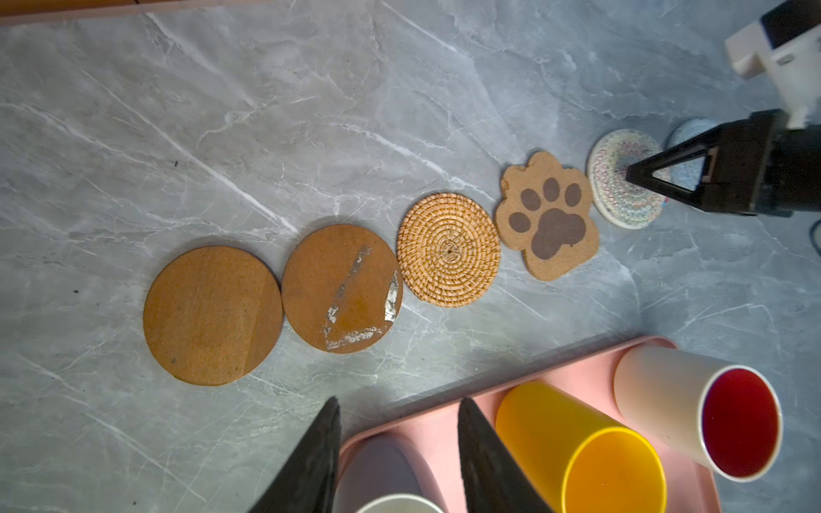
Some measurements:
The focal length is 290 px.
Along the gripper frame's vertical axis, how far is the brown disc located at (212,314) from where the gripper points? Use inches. Down 2.6 inches.
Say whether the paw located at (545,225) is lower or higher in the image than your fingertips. Higher.
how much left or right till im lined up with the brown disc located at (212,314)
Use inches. Left 6.2 inches.
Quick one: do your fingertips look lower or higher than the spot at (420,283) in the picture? Lower.
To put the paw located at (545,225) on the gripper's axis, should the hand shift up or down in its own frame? Down.
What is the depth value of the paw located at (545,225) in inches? ~11.9 inches.
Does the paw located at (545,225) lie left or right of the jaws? Right.
